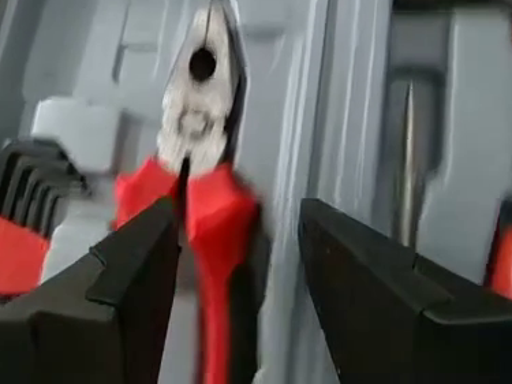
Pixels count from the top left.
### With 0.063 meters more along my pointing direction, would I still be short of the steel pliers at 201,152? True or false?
False

